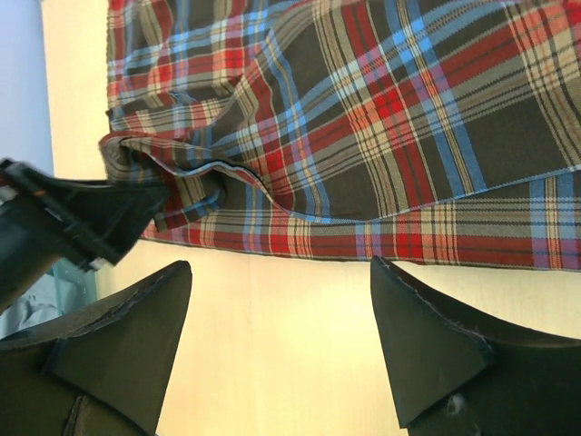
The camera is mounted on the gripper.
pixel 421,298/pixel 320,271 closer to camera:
Pixel 421,298
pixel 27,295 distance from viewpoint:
609 mm
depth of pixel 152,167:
319 mm
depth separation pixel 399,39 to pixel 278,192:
89 mm
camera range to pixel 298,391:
342 mm
